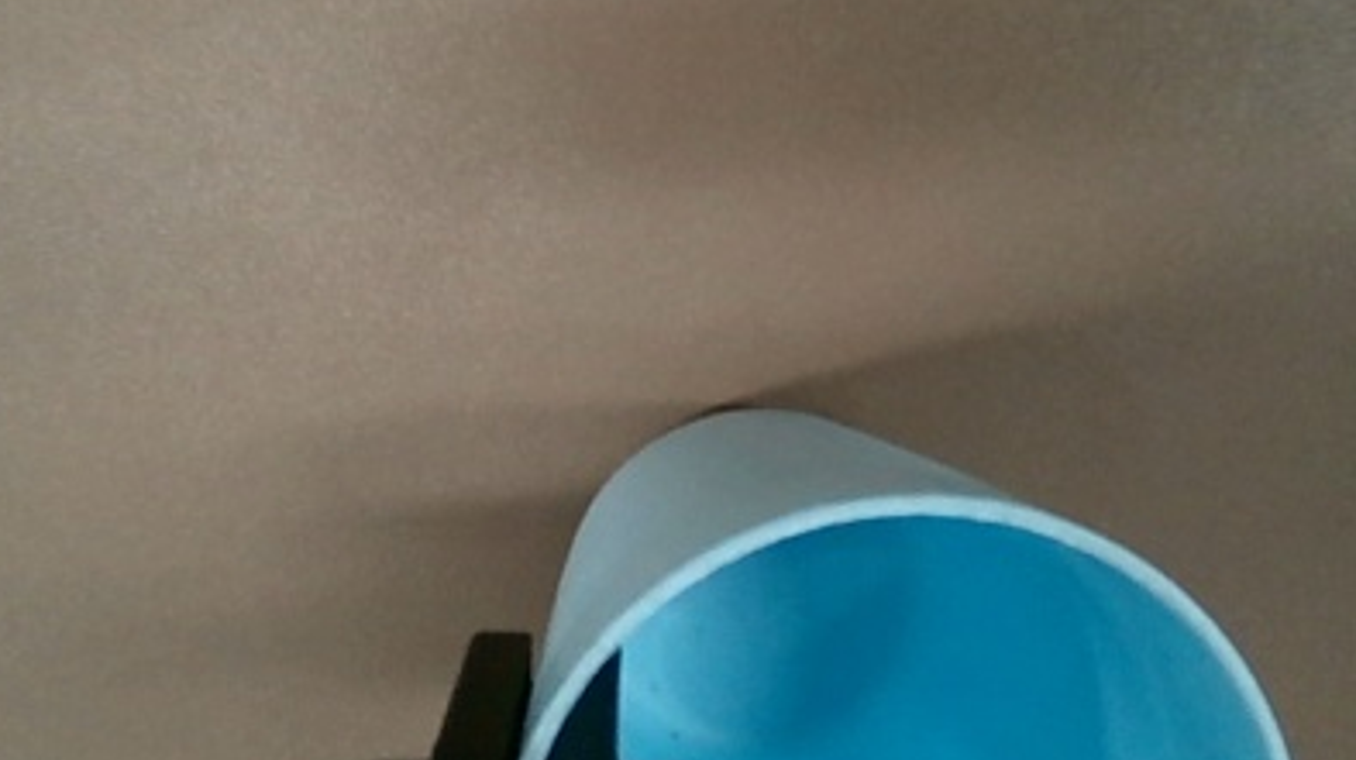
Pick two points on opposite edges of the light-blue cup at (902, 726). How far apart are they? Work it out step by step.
Real size ≈ 7.4 cm
Opposite edges: (528, 732), (1271, 721)
Size in the image = √((1271 - 528)² + (732 - 721)²) = 743 px
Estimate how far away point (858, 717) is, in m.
0.201
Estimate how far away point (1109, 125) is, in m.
0.195
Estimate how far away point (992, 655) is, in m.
0.188
